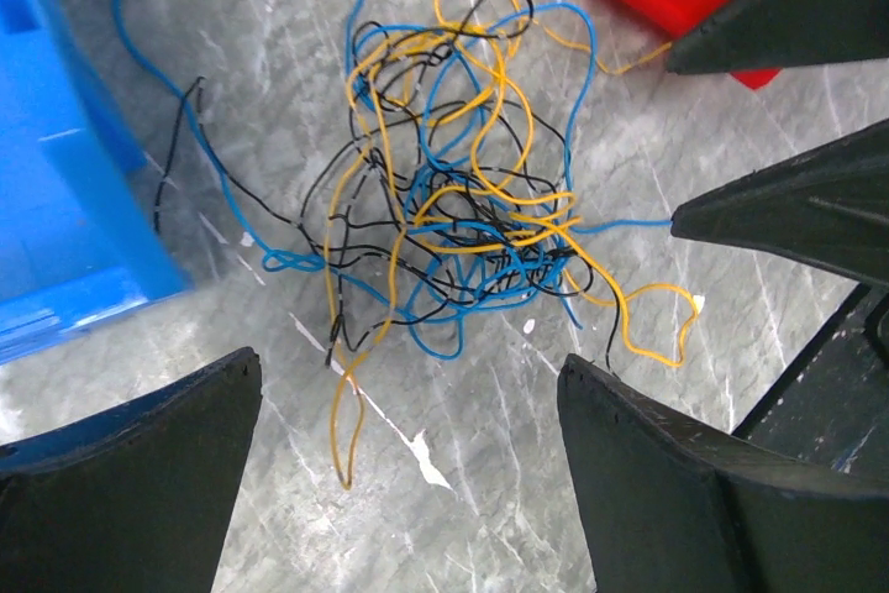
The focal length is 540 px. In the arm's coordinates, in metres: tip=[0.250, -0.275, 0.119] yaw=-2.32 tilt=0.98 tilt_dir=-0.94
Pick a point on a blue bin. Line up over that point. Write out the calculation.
Blue bin: pixel (37, 256)
Where the gripper would land: (355, 351)
Error right in the image ≈ -0.130 m
Error up in the image ≈ 0.037 m
Image right, in the arm's axes = (cos(yaw), sin(yaw)) = (cos(-2.32), sin(-2.32)) = (-0.681, -0.732)
Image up, in the arm's axes = (-sin(yaw), cos(yaw)) = (0.732, -0.681)
Move = error right · image right + error up · image up = -0.130 · (-0.681, -0.732) + 0.037 · (0.732, -0.681) = (0.116, 0.070) m
New position = tip + move = (0.250, -0.275) + (0.116, 0.070) = (0.366, -0.205) m
Distance to move = √(0.116² + 0.070²) = 0.135 m
Already lined up (within 0.02 m)? 0.135 ≥ 0.02, so no
